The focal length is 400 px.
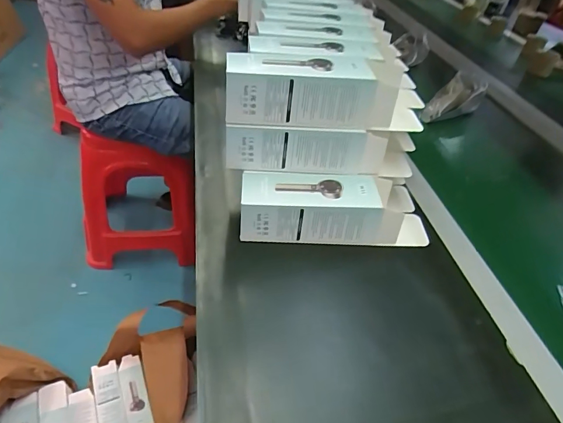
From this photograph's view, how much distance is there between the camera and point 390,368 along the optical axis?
0.36 m

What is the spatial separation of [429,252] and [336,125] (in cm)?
19.2

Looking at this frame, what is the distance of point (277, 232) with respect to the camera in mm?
462

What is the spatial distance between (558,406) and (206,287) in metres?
0.34

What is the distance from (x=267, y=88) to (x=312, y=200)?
0.13 metres

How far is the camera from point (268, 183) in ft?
1.54

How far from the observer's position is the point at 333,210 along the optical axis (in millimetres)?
447

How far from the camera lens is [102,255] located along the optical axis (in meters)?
1.30

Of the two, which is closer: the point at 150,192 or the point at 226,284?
the point at 226,284

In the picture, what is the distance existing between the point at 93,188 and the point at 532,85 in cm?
128.2

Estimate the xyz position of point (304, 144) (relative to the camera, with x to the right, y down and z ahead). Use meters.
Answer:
(0.026, -0.078, 0.459)

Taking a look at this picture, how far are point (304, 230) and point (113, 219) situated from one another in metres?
1.32

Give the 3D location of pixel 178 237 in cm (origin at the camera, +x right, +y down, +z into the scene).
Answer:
(-33.3, 8.4, 128.6)

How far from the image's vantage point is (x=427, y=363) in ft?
1.23

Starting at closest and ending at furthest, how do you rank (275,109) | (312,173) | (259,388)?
(259,388) → (275,109) → (312,173)

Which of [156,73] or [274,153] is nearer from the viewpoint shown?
[274,153]

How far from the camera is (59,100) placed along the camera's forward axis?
186.6cm

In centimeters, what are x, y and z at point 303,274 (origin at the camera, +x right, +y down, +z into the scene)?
(2.5, 6.9, 43.9)

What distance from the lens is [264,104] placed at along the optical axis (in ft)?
1.40

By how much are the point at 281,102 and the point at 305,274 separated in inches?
7.44

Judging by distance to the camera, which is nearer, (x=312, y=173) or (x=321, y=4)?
(x=312, y=173)

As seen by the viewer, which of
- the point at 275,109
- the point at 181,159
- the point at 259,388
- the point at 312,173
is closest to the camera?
the point at 259,388

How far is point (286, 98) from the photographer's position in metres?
0.42
